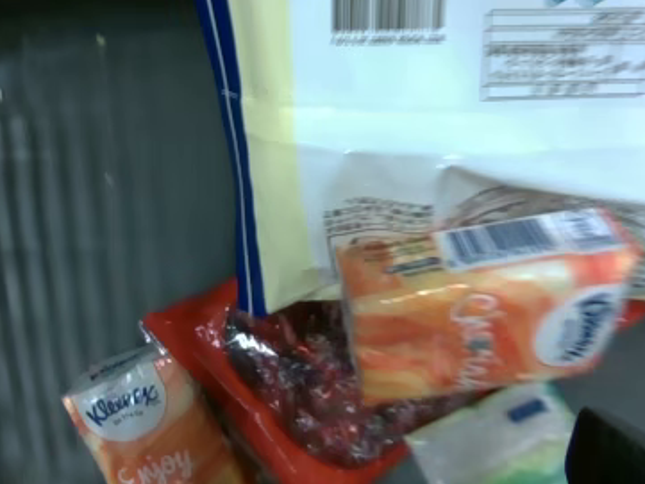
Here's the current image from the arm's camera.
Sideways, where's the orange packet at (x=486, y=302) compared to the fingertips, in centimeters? About 5.5 cm right, I think.
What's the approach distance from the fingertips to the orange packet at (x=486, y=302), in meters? 0.058 m or so.
